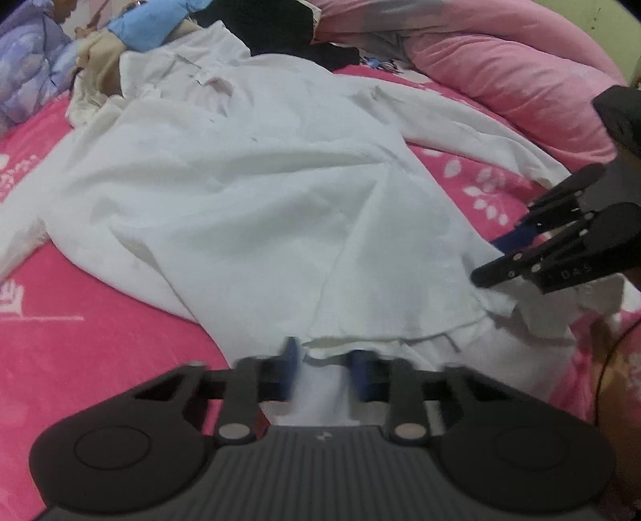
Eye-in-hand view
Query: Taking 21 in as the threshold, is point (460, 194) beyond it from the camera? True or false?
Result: false
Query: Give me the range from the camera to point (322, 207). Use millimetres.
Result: Looks like 200 mm.
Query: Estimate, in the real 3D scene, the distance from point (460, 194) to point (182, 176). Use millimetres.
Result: About 255 mm, straight-line.
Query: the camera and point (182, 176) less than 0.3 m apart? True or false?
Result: true
